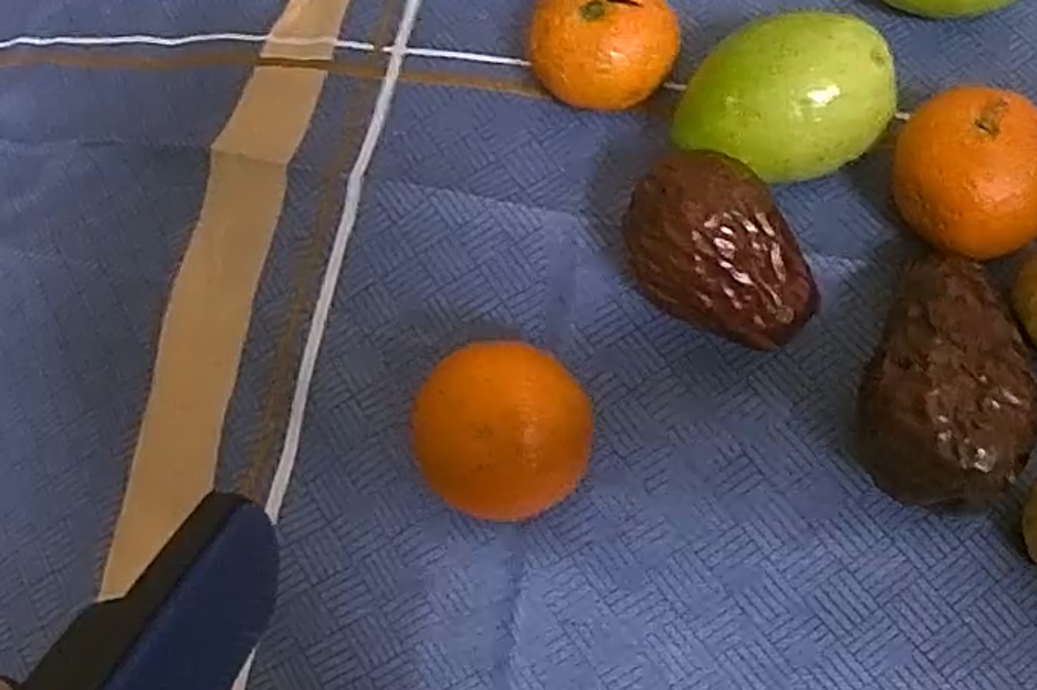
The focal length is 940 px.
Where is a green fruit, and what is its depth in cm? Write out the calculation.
Position in the image: (799, 92)
Opposite edges: (705, 59), (886, 127)
Apparent size = sqrt((886 - 705)^2 + (127 - 59)^2) = 193 px
Real size: about 4.2 cm
Depth = focal length * real size / apparent size = 940 * 4.2 / 193 = 20.5 cm
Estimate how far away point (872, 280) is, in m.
0.204
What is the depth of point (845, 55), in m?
0.197
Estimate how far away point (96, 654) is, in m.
0.069
